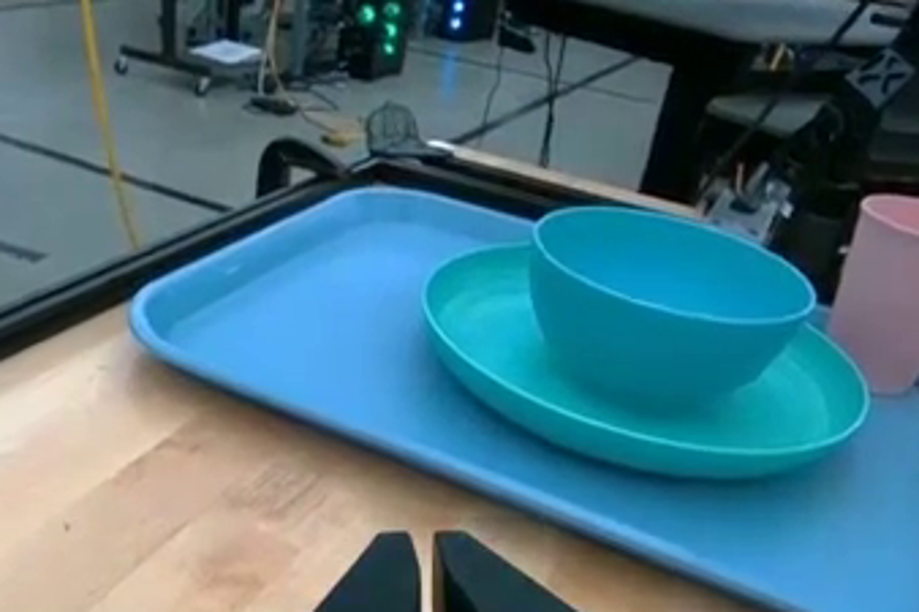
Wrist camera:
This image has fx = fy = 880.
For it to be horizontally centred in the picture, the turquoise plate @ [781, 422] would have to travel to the left.
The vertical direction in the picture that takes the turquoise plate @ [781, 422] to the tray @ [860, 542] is down.
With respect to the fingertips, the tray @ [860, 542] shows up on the right side of the frame.
